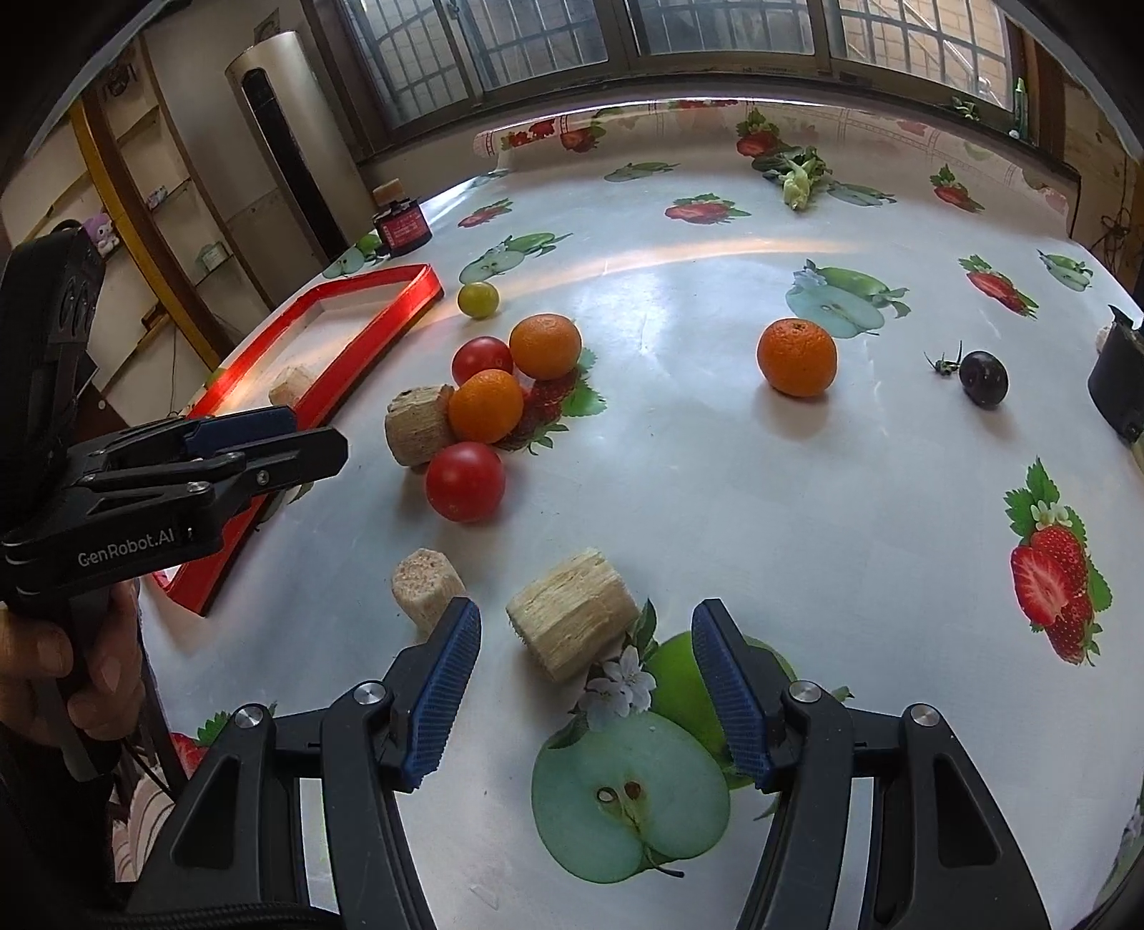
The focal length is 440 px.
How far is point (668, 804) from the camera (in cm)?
10.3
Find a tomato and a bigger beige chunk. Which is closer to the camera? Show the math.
Tomato: at (466, 473), depth ≈ 15.8 cm
Bigger beige chunk: at (578, 608), depth ≈ 12.0 cm
Compare the depths: 12.0 < 15.8
Answer: bigger beige chunk
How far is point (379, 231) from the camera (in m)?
0.407
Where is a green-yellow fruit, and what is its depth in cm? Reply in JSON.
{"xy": [478, 298], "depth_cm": 26.2}
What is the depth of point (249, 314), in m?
1.542
